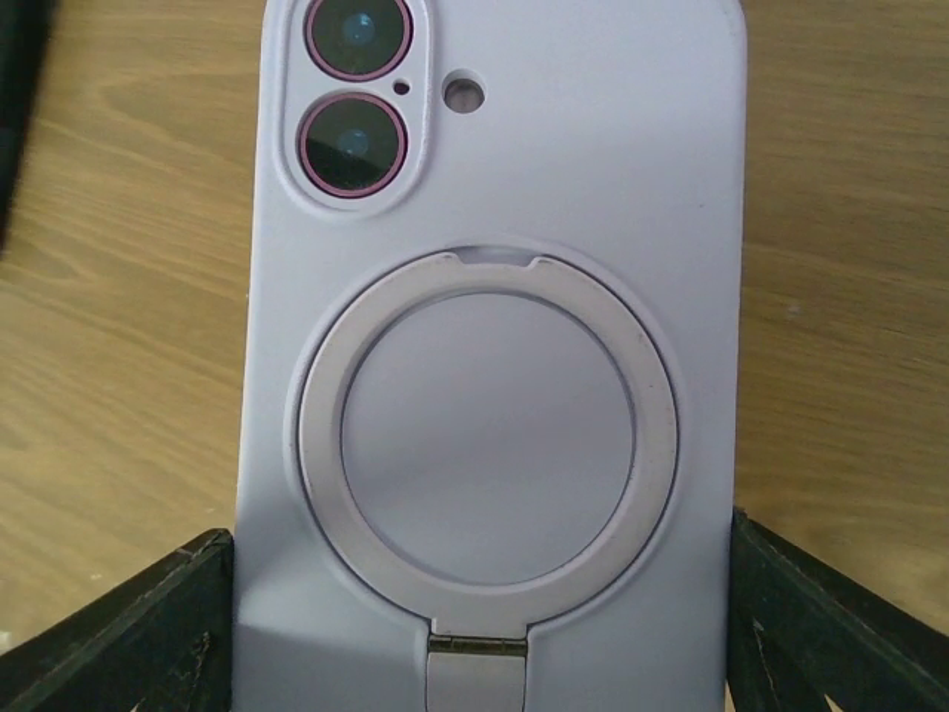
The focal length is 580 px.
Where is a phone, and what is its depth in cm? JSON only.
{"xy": [485, 481], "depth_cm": 8.4}
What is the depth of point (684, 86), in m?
0.086
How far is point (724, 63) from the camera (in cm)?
8.6
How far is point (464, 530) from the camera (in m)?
0.084
